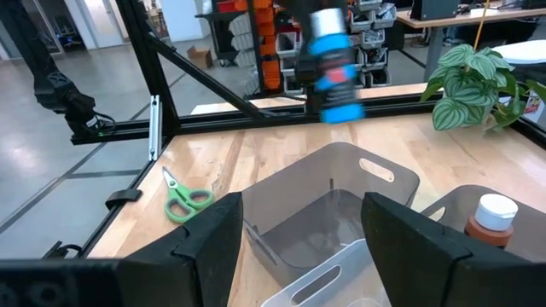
(1) Suppose the right side of the image were blacked out. Would the white cap located at (497, 207) be hidden?
Solution: yes
(2) If the centre marker had to be moved to sit on the white cap located at (497, 207), should the marker go left or right?
Solution: right
